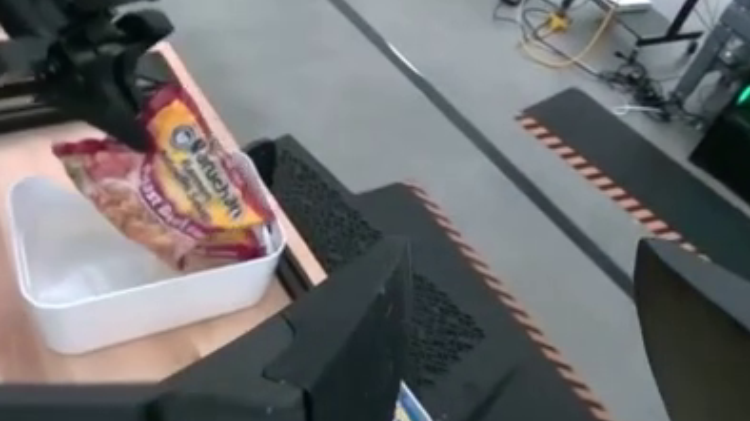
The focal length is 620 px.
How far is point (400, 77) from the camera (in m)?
2.460
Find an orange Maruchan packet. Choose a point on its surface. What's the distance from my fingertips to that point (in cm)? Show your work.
Where the fingertips would meet: pixel (529, 265), depth ≈ 10.9 cm
Orange Maruchan packet: pixel (176, 197), depth ≈ 49.7 cm
Forward = object depth - fingertip depth = 49.7 - 10.9 = 38.8 cm
Right of the fingertips ≈ -24.9 cm
Down from the fingertips ≈ 1.1 cm
Total distance = sqrt(forward^2 + right^2 + down^2) = sqrt(38.8^2 + (-24.9)^2 + 1.1^2) = 46.1 cm
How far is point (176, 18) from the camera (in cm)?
227.1
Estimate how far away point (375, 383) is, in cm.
8.0
